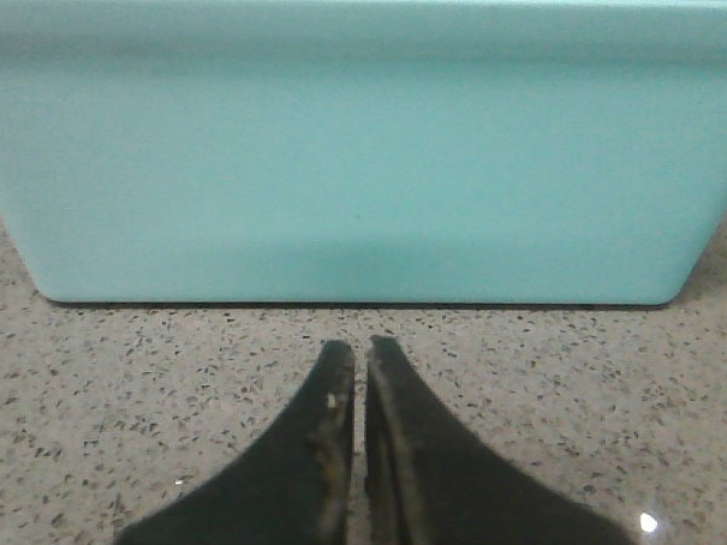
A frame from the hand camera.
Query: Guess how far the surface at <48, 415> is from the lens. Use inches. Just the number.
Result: 6.5
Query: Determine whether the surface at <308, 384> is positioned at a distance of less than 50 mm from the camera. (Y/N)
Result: N.
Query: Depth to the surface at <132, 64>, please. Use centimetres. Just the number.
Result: 14.3
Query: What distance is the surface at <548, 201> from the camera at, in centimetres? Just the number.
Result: 17.2
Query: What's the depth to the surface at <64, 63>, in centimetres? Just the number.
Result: 14.2
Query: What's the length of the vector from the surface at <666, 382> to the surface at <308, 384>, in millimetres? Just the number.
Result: 136
